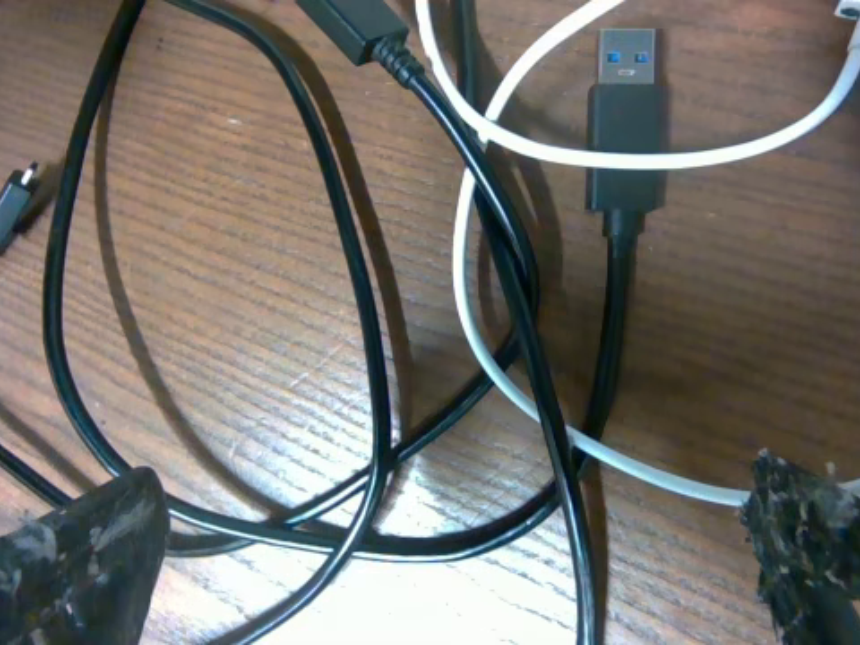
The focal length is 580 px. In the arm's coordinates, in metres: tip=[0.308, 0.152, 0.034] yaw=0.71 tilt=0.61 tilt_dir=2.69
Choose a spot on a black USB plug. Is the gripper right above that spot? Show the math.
Black USB plug: pixel (624, 99)
Spot straight below the gripper: (496, 491)
Error right in the picture: about 0.030 m
Error up in the picture: about 0.087 m
Picture right, in the arm's axes = (cos(yaw), sin(yaw)) = (cos(0.71), sin(0.71)) = (0.758, 0.652)
Picture up, in the arm's axes = (-sin(yaw), cos(yaw)) = (-0.652, 0.758)
Move = error right * picture right + error up * picture up = 0.030 * (0.758, 0.652) + 0.087 * (-0.652, 0.758) = (-0.034, 0.086) m
Goal = tip + move = (0.308, 0.152) + (-0.034, 0.086) = (0.274, 0.238) m
Distance to move = sqrt((-0.034)^2 + 0.086^2) = 0.092 m
Lined up (within 0.02 m)? 0.092 >= 0.02, so no
